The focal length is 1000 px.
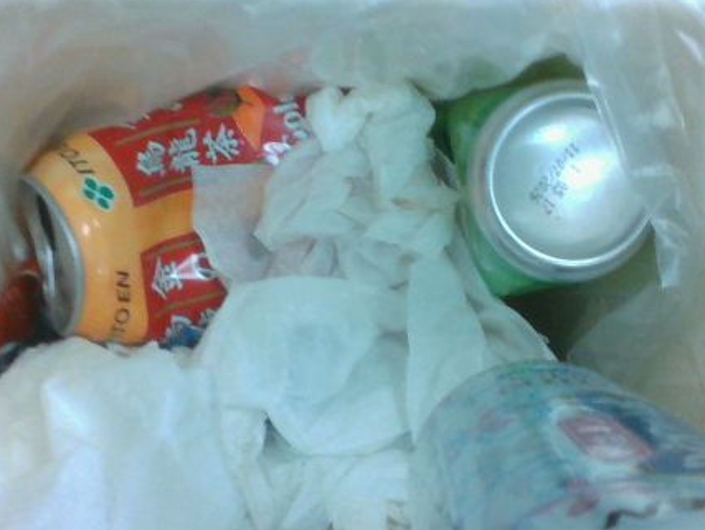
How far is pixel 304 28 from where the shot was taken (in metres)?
0.25

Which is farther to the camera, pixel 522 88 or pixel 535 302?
pixel 535 302

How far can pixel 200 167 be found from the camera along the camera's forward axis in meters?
0.32

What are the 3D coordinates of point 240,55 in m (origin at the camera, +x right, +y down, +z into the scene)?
(-0.031, -0.058, 0.272)

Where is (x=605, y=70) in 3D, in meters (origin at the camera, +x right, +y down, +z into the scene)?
(0.064, -0.050, 0.255)

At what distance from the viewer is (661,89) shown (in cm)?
25.6

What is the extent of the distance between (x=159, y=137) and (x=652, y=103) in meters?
0.15

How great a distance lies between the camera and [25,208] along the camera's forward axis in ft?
1.02

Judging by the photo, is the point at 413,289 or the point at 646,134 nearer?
the point at 646,134

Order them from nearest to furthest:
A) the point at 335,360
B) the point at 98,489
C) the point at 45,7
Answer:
the point at 45,7
the point at 98,489
the point at 335,360

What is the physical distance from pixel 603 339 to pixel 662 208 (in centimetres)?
6.8

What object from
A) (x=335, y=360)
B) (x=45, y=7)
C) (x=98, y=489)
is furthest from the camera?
(x=335, y=360)

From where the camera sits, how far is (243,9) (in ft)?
0.77

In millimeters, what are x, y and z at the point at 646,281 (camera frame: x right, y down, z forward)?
(86, 5, 296)

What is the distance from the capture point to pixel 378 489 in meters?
0.33

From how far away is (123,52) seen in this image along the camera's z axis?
262 mm

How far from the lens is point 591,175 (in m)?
0.27

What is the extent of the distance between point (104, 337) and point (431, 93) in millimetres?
125

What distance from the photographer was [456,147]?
304 mm

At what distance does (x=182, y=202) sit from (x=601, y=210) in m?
0.13

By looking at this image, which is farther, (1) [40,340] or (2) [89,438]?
(1) [40,340]

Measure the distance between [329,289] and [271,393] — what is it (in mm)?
39

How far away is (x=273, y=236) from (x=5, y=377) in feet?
0.31
